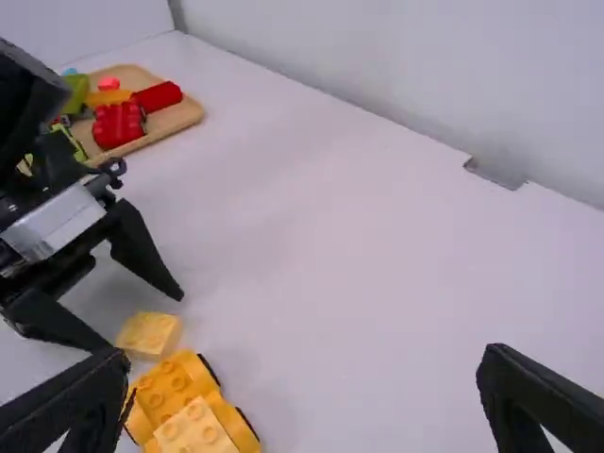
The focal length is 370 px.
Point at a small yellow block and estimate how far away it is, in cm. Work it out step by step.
Location: (149, 335)
Endpoints: (121, 331), (177, 340)
Span in the image = √((177 − 121)² + (340 − 331)²) = 57 px
True span ≈ 4.1 cm
Depth = focal length × true span / span in the image = 370 × 4.1 / 57 = 26.6 cm
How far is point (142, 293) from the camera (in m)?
0.323
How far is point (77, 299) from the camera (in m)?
0.320
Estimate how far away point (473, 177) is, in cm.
41.9
